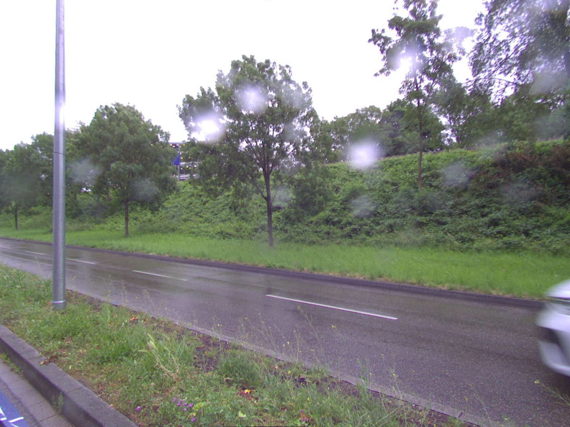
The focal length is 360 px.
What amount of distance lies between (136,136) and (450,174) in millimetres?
20424

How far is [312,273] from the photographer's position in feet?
36.2

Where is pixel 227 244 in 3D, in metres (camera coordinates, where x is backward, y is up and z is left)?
(-20.47, -1.73, 3.33)

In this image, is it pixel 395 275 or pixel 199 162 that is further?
pixel 199 162

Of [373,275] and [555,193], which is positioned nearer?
[373,275]

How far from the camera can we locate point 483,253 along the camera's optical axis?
1340 cm

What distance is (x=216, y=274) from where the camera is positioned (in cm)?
1414

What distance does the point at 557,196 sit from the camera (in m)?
15.5

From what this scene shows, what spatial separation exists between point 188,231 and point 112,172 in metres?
6.43

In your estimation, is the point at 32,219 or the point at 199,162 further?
the point at 32,219

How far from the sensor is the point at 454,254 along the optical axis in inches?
537

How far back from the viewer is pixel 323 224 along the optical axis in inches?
836

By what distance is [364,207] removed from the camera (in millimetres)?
21007

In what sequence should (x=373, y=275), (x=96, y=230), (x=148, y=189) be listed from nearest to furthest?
(x=373, y=275) < (x=148, y=189) < (x=96, y=230)

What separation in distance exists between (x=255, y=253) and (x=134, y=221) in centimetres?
2718

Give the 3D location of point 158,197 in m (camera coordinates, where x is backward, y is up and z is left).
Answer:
(-24.38, 1.08, 8.85)

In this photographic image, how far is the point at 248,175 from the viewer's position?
16753 millimetres

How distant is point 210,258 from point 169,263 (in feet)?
8.09

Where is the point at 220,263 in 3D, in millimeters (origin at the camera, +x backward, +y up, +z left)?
(-13682, -1878, 2519)

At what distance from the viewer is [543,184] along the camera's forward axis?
52.9 ft

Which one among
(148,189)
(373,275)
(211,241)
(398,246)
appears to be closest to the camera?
(373,275)

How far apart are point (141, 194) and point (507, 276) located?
846 inches

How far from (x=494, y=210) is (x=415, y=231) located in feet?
12.1
